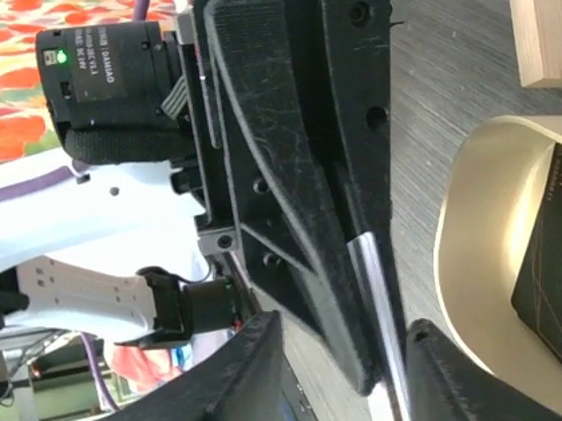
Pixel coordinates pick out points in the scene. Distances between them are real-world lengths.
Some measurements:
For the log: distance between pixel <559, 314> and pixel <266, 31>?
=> About 6.1 inches.
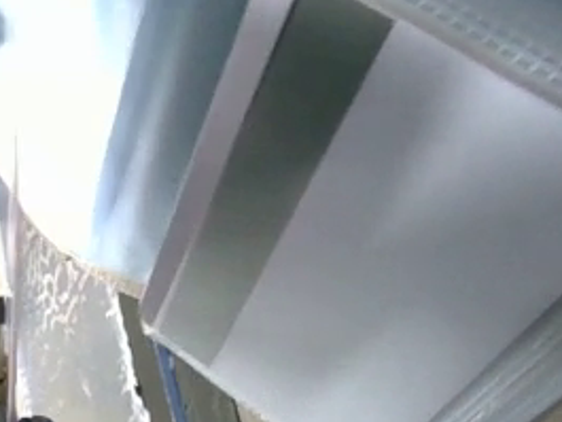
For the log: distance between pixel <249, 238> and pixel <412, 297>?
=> About 1.1 inches.
